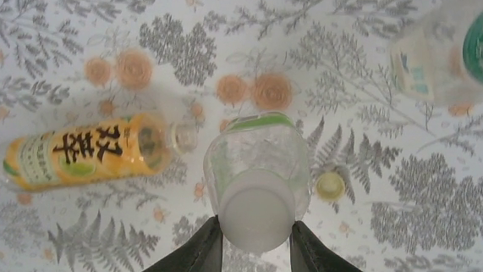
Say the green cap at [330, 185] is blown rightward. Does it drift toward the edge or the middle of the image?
the edge

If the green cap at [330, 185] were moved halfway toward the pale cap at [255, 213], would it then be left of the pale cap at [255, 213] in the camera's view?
no

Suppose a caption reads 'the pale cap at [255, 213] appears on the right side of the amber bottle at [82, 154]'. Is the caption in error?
no

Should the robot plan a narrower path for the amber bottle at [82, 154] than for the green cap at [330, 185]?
no

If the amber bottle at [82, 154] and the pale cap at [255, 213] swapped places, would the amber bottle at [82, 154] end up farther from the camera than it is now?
no

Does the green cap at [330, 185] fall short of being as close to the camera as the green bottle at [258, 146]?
yes

